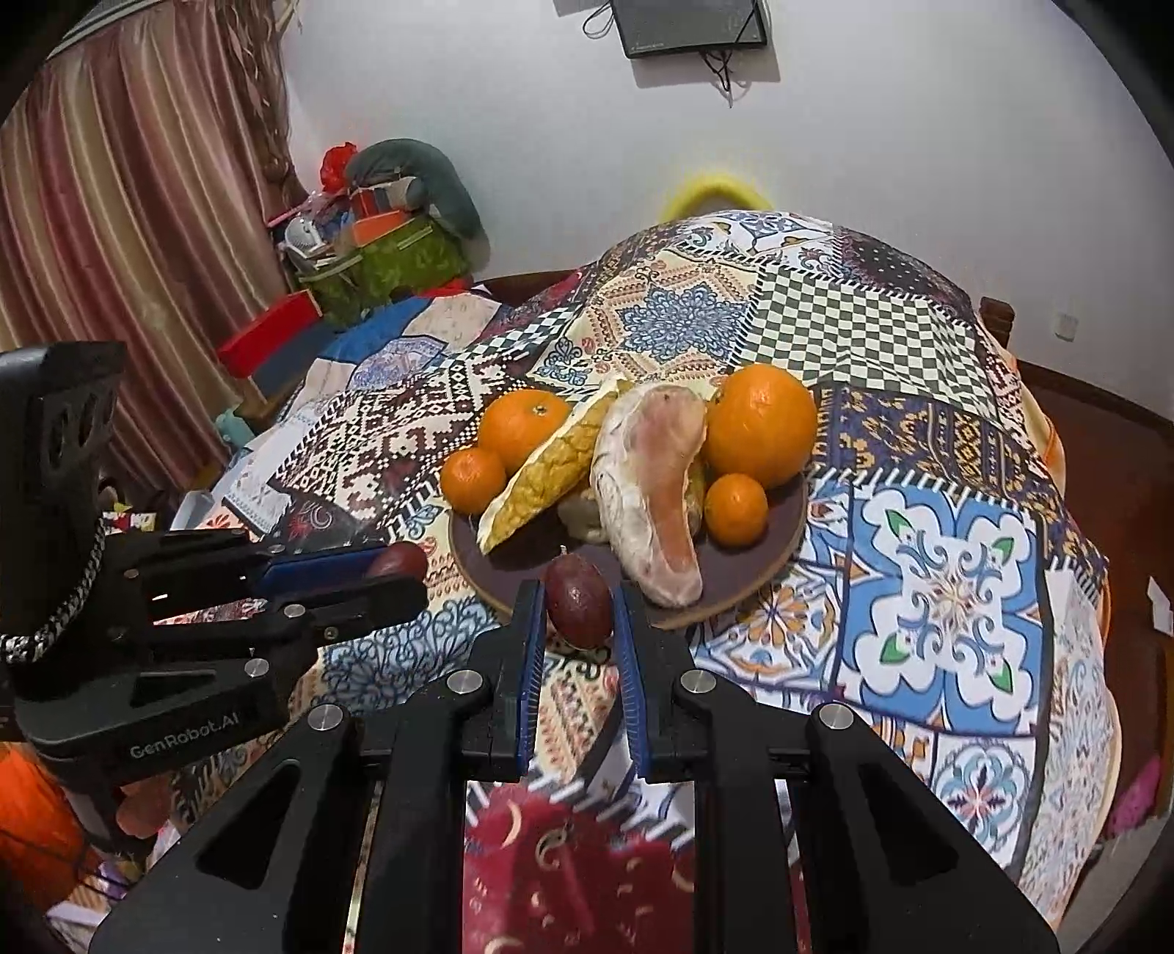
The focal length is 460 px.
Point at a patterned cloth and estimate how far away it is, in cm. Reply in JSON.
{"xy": [939, 591], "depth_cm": 16.7}
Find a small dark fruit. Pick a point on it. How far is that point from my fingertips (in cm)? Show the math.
Where the fingertips would meet: at (577, 612), depth ≈ 12.9 cm
Small dark fruit: at (577, 591), depth ≈ 11.7 cm
Forward = object depth - fingertip depth = 11.7 - 12.9 = -1.2 cm
Right of the fingertips ≈ 0.0 cm
Down from the fingertips ≈ -0.9 cm
Distance = √(forward² + right² + down²) = √((-1.2)² + 0.0² + (-0.9)²) = 1.5 cm
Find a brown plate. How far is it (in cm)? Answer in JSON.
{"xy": [731, 574], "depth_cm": 19.1}
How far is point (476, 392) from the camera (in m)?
0.373
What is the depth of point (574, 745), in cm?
16.6
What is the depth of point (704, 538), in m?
0.223
